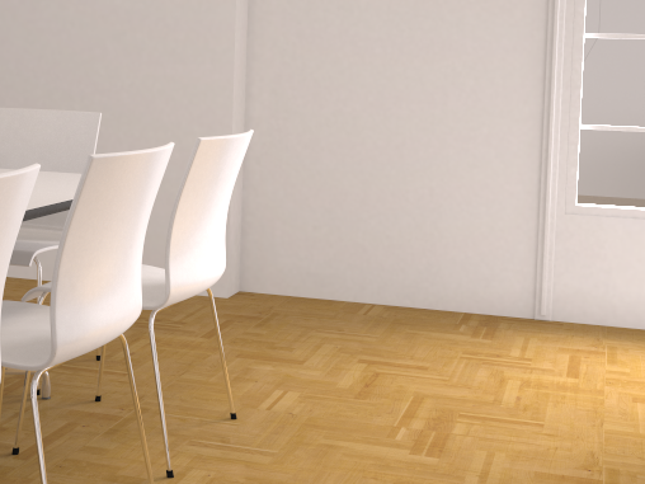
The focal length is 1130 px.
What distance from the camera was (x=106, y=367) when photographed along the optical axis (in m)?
4.16

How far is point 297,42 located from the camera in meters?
5.35

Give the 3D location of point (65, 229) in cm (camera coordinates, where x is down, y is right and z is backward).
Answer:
(-3, -56, -242)

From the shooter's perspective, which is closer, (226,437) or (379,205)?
(226,437)

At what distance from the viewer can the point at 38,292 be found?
327 centimetres

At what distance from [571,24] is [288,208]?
5.19 feet

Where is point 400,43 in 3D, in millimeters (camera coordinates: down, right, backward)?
(-926, 366, -5230)

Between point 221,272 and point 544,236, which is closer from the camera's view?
point 221,272

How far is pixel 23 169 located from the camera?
204cm

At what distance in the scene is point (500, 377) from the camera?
4270 millimetres

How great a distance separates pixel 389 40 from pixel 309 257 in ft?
3.66

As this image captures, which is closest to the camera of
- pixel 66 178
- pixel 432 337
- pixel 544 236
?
pixel 66 178

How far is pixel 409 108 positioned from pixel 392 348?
1239mm

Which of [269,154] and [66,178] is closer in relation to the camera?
[66,178]

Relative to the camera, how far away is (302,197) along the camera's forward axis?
5456mm

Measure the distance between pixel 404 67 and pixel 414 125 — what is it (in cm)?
27

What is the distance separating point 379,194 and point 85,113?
1674mm

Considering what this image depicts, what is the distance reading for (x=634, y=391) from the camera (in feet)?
13.7

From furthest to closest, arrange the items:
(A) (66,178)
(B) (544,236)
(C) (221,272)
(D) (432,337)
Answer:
(B) (544,236) → (D) (432,337) → (A) (66,178) → (C) (221,272)

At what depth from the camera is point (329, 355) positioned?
176 inches

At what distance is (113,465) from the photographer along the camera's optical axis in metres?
3.20

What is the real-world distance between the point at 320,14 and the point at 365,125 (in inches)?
22.4

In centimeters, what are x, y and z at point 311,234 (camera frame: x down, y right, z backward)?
(-4, -5, -547)
